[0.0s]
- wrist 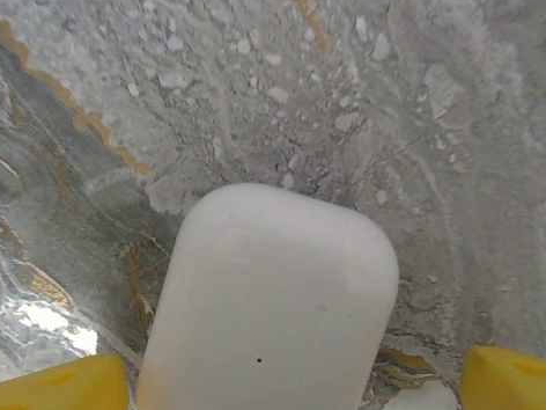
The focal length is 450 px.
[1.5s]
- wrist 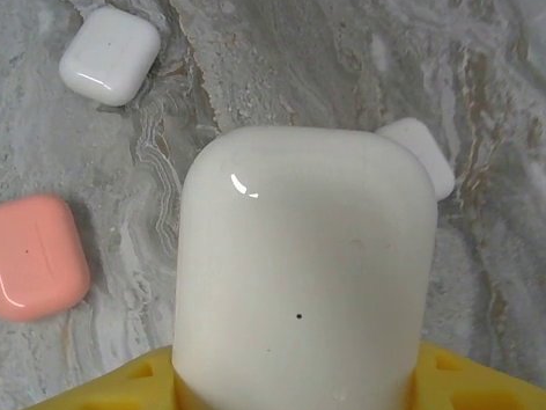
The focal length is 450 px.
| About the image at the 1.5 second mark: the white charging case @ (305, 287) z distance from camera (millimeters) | 75 |
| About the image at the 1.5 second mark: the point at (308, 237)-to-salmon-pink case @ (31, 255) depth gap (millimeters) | 142 |
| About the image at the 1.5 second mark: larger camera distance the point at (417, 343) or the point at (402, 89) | point at (402, 89) |
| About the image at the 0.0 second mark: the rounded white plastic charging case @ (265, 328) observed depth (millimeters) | 82 |
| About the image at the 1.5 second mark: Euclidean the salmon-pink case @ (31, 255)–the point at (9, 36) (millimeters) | 140 |
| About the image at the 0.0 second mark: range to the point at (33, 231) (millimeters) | 103 |
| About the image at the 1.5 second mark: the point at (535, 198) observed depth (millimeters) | 322 |
